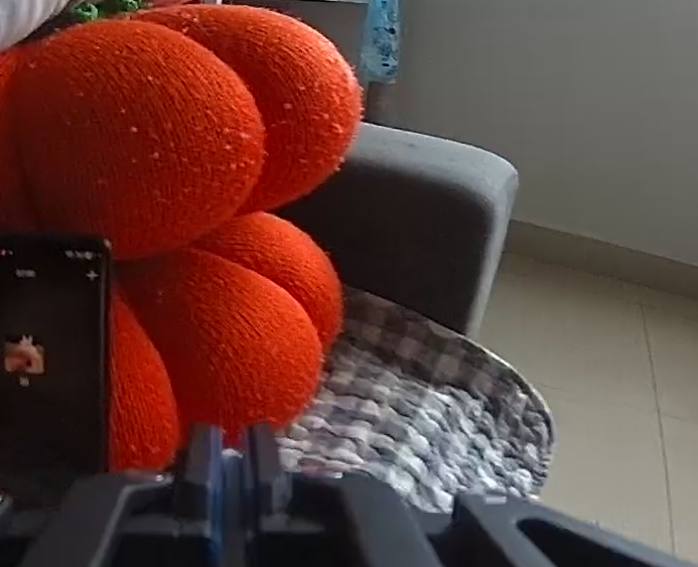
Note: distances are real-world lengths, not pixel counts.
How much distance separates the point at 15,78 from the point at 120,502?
301mm

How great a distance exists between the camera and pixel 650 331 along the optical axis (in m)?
1.748

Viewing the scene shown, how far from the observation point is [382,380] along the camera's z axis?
1.775 ft

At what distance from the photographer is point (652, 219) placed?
1.987 meters

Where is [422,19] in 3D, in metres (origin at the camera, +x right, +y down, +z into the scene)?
(0.216, -0.714, 1.972)

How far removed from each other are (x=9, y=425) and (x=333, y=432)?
21.8cm

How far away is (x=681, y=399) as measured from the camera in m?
1.459

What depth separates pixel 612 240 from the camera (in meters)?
2.038

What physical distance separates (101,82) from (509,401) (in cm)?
41.1

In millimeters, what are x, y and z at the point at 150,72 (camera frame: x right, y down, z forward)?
(-90, -98, 330)

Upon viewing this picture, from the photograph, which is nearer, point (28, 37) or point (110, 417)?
point (110, 417)

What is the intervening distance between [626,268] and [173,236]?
6.184 ft

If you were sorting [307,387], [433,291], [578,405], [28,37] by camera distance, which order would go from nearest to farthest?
[28,37], [307,387], [433,291], [578,405]

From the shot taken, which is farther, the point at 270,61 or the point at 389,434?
the point at 389,434

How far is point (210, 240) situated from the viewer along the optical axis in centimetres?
46.9

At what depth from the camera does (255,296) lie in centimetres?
42.5

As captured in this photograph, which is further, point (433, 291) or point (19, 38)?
point (433, 291)

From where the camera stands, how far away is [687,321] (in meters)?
1.841

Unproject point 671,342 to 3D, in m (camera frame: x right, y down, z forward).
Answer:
(0.781, 0.143, 1.697)

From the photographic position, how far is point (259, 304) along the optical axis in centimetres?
42.3

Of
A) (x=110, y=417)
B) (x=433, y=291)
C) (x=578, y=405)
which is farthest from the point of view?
(x=578, y=405)

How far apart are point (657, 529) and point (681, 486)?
0.483 feet

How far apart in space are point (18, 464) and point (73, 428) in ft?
0.104
